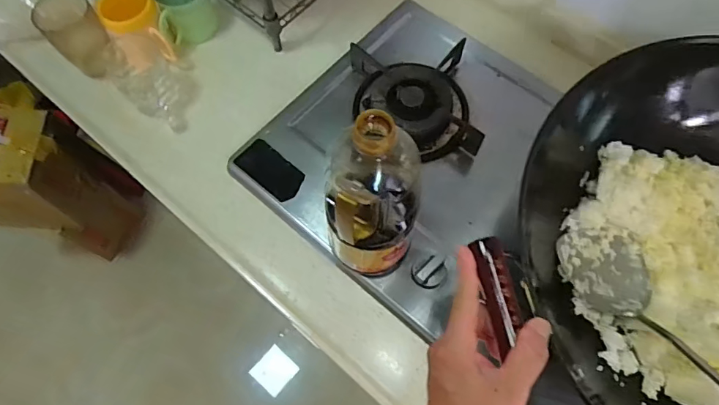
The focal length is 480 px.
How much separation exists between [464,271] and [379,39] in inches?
19.70

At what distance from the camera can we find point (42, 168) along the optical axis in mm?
1189

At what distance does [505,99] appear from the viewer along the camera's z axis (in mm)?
745

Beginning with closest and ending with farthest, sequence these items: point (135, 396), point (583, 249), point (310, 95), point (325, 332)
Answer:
point (583, 249) → point (325, 332) → point (310, 95) → point (135, 396)

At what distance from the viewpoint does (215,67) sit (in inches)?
30.19

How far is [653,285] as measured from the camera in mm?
510

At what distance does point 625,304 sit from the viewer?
497 mm

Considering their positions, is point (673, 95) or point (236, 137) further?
point (236, 137)

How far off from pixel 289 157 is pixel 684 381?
522mm

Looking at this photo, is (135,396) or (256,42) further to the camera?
(135,396)

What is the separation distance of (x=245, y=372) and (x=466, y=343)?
1.279m

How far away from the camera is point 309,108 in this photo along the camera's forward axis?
71.5 centimetres

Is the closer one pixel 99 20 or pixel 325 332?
pixel 325 332

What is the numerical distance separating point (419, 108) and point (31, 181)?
102.6 centimetres

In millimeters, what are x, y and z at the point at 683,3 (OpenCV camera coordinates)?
(414, -255, 611)

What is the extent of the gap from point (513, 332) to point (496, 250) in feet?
0.214

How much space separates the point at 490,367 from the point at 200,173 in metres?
0.523

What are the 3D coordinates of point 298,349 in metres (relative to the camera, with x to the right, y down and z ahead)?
(-0.191, 0.459, 1.497)

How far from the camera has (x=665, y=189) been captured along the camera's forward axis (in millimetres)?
540

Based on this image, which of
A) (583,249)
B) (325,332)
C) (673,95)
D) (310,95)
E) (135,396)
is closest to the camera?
(673,95)

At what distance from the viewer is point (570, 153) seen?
1.693 feet

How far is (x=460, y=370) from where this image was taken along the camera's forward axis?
0.339 meters

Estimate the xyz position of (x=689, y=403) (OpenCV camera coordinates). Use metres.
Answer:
(0.320, 0.195, 0.466)
